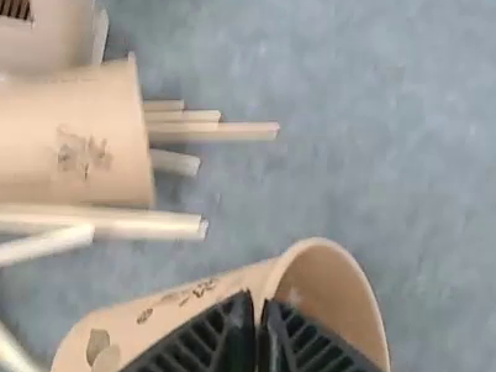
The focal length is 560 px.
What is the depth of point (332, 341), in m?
0.113
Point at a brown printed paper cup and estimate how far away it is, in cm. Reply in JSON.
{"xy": [61, 139], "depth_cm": 25.8}
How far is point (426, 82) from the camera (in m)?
0.430
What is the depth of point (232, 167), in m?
0.353
